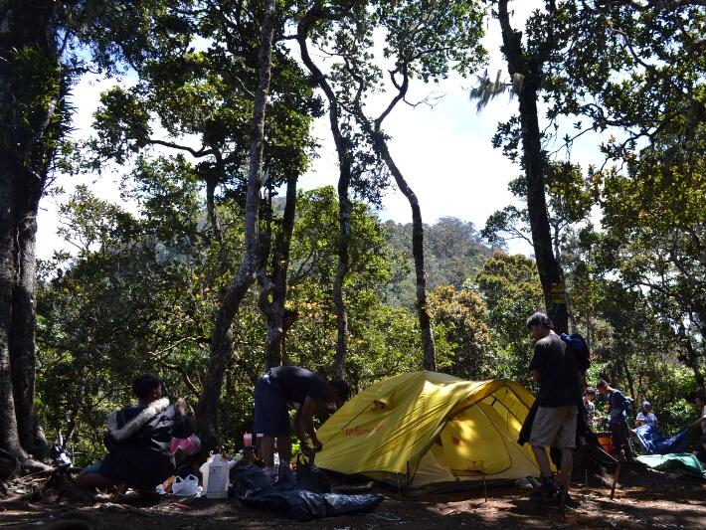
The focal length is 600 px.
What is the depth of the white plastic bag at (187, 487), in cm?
608.2
